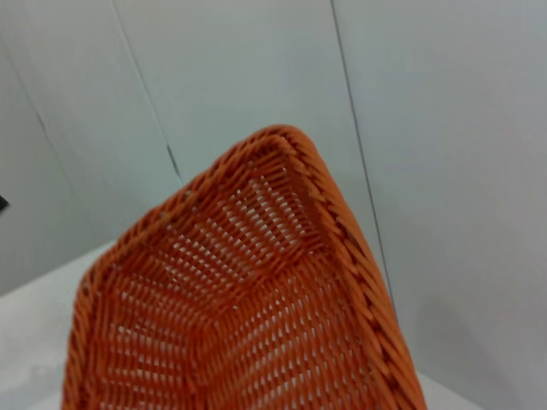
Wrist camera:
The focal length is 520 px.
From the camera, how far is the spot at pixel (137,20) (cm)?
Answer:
I'd say 60.2 cm.
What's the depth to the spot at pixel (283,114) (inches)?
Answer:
18.4 in from the camera.
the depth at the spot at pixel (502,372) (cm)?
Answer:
The camera is 39.7 cm from the spot at pixel (502,372).
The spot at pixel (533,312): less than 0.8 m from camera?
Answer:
yes
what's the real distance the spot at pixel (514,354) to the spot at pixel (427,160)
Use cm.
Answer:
About 15.6 cm apart.
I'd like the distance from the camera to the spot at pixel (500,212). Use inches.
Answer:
It's roughly 13.0 in from the lens.
